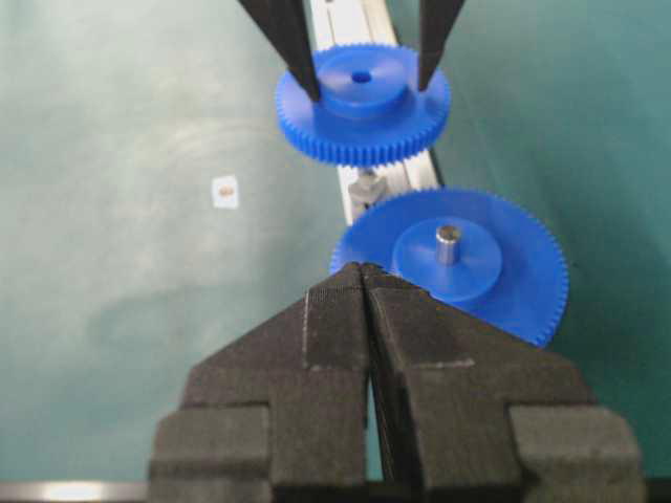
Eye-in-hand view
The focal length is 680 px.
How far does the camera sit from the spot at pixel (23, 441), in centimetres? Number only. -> 38
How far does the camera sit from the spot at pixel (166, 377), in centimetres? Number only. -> 39
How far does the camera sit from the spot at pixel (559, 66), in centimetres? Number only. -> 53
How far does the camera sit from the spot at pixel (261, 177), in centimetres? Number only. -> 49
